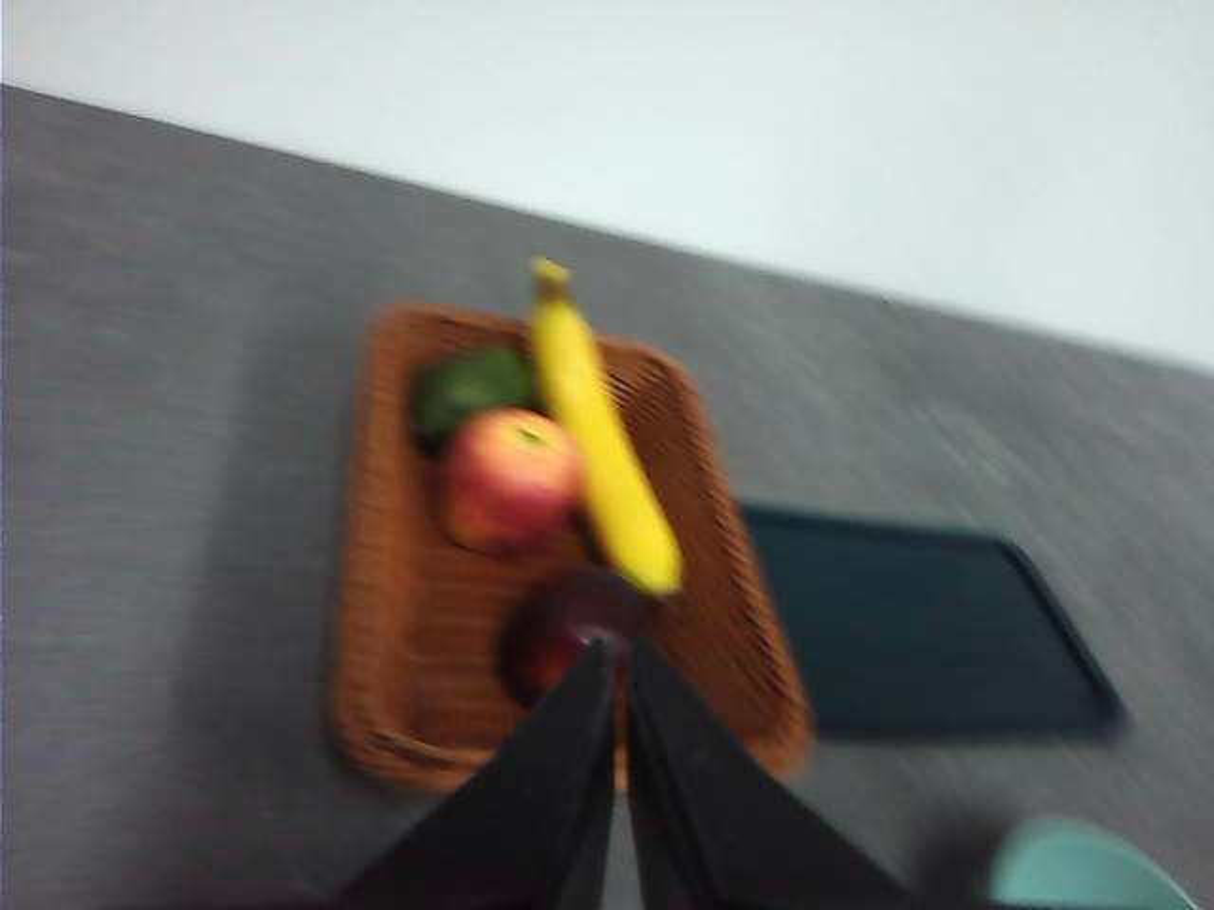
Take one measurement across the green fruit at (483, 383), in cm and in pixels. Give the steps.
Physical span ≈ 7.3 cm
Opposite edges: (410, 422), (526, 362)
Span in pixels = sqrt((526 - 410)^2 + (422 - 362)^2) = 131 px
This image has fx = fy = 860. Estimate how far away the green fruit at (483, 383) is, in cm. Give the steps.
Depth = focal length * physical span / span in pixels = 860 * 7.3 / 131 = 47.9 cm
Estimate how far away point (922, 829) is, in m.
0.43
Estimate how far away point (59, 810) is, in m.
0.30
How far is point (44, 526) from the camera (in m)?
0.38
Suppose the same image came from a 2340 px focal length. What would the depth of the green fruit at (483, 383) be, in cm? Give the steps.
Depth = focal length * physical span / span in pixels = 2340 * 7.3 / 131 = 130.4 cm
